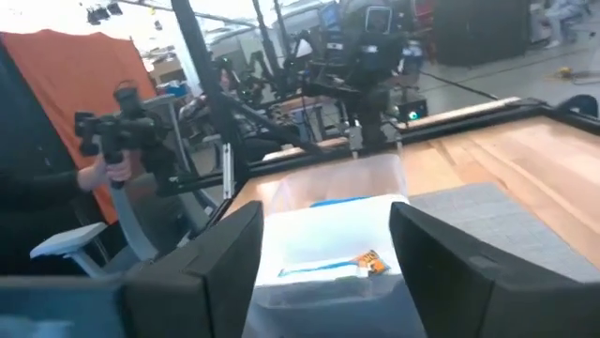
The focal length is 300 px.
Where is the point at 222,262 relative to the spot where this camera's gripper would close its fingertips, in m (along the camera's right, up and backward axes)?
(-0.027, -0.002, 0.043)

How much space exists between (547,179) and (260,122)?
630mm

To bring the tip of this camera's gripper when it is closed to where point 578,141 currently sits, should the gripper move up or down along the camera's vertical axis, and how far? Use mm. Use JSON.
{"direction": "up", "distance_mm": 68}

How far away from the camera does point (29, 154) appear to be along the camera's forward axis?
144.4cm

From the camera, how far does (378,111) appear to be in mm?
710

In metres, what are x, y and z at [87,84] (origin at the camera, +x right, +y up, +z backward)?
(-1.217, 0.494, -1.749)

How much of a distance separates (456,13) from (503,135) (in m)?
4.39

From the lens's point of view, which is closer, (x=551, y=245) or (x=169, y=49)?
(x=551, y=245)

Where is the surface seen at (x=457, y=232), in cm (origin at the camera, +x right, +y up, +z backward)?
(4.2, -1.7, -8.1)

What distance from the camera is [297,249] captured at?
425mm

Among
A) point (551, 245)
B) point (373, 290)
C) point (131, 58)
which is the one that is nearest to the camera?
point (373, 290)

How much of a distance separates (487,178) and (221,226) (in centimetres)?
52.5

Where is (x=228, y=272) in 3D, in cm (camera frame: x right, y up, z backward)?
(-1.6, -2.4, -7.0)

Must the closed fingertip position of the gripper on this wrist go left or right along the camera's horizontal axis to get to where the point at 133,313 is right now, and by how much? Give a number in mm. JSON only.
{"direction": "left", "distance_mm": 31}

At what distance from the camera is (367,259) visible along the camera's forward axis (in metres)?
0.36

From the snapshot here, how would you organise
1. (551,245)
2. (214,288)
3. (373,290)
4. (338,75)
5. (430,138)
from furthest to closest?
(430,138), (338,75), (551,245), (373,290), (214,288)

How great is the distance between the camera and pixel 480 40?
4.15 m

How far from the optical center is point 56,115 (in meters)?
1.59

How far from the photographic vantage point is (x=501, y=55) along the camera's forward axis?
163.94 inches

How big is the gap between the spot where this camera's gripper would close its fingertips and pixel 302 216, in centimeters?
30.5

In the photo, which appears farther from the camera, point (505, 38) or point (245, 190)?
point (505, 38)

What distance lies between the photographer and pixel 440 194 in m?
0.48

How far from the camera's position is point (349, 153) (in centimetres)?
80.1

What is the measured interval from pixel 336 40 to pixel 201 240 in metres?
0.57

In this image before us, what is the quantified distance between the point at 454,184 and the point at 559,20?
16.559 ft

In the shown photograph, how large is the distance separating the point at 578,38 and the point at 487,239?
17.346 ft

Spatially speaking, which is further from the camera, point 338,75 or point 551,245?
point 338,75
